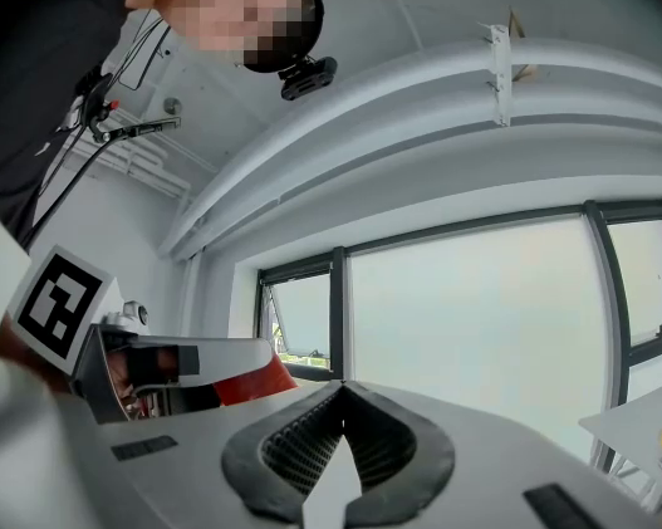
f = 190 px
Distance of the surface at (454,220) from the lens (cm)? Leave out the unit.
92.7
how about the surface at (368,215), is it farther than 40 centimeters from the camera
Yes
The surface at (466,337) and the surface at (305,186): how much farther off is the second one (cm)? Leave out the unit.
30.5
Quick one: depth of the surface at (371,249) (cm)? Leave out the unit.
122.6
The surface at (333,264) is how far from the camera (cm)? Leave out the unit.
131.0
